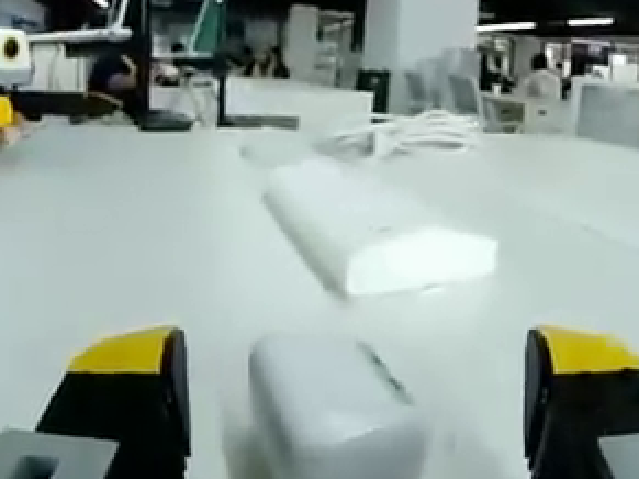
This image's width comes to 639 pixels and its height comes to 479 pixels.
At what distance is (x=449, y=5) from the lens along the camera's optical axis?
4210 mm

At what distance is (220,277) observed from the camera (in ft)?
0.837

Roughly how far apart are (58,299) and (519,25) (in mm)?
5653

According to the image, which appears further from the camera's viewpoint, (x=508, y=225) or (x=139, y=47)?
(x=139, y=47)

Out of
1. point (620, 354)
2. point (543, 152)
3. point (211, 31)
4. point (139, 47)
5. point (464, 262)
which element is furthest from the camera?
point (211, 31)

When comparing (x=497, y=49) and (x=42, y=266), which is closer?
(x=42, y=266)

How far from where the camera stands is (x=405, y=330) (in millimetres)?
216

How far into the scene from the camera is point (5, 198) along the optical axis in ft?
1.077

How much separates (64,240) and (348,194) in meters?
0.196

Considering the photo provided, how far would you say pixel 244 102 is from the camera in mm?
2262

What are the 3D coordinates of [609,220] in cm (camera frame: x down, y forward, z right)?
(-0.5, 37.1, 26.5)

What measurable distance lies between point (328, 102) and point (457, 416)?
2302 millimetres

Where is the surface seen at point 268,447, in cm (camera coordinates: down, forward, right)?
(5.7, 11.7, -1.4)

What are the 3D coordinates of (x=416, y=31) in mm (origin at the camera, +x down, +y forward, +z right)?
(-2080, 4287, 973)

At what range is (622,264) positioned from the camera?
0.277 metres

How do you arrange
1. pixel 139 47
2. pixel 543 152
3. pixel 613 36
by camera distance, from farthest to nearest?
pixel 613 36
pixel 139 47
pixel 543 152

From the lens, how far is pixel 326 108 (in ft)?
7.643

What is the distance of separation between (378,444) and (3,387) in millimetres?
135

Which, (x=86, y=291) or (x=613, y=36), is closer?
(x=86, y=291)

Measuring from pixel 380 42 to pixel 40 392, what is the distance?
4.998 metres

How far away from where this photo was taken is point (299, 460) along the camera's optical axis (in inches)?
3.89

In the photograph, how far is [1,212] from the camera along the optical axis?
30.0cm

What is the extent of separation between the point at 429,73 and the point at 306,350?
14.238ft
